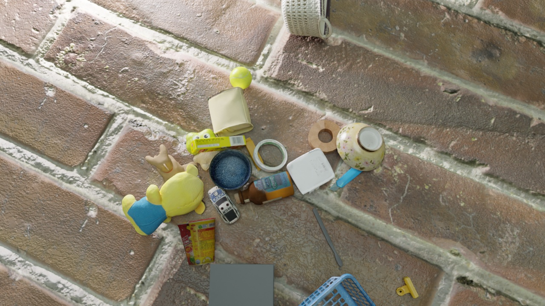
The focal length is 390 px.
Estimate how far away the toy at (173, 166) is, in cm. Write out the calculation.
Opposite edges: (160, 144), (183, 171)
Actual size ≈ 9.6 cm
Size in the image = √((183 - 160)² + (171 - 144)²) = 35 px
Depth = focal length × actual size / size in the image = 390 × 9.6 / 35 = 107.0 cm
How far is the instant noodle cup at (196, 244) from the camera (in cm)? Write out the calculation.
Opposite edges: (196, 220), (196, 265)
Actual size ≈ 11.5 cm
Size in the image = 265 - 220 = 45 px
Depth = focal length × actual size / size in the image = 390 × 11.5 / 45 = 99.7 cm
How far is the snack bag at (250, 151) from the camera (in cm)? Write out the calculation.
Opposite edges: (245, 138), (260, 169)
Actual size ≈ 9.6 cm
Size in the image = √((260 - 245)² + (169 - 138)²) = 34 px
Depth = focal length × actual size / size in the image = 390 × 9.6 / 34 = 110.1 cm
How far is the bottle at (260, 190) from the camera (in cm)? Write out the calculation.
Opposite edges: (235, 198), (292, 182)
Actual size ≈ 15.9 cm
Size in the image = √((292 - 235)² + (198 - 182)²) = 59 px
Depth = focal length × actual size / size in the image = 390 × 15.9 / 59 = 105.1 cm
